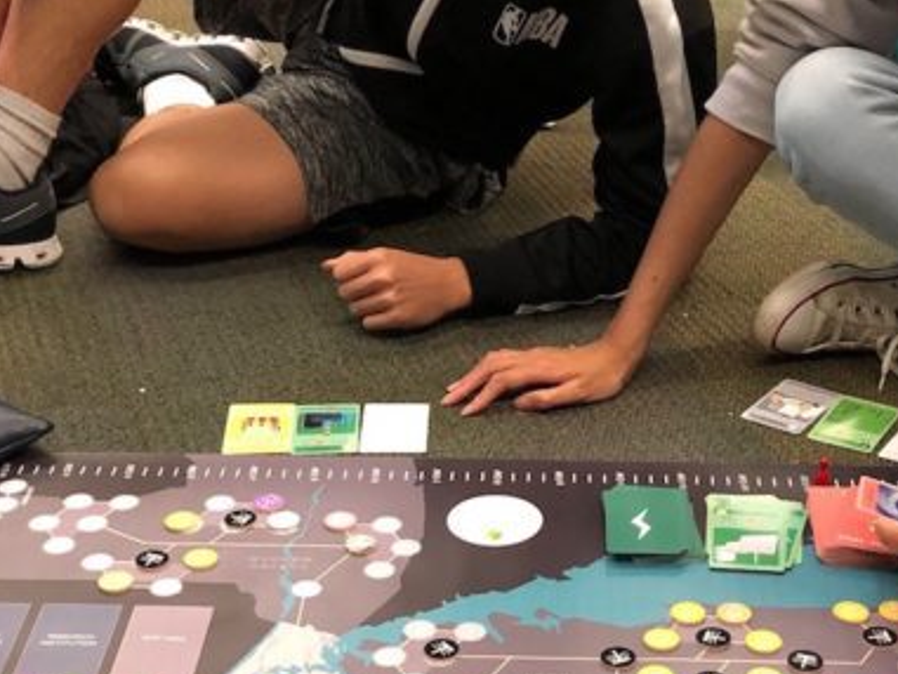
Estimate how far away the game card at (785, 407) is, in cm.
158.7
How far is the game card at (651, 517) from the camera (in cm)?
135.7
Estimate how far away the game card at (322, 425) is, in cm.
151.1
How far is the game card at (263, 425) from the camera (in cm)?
151.8
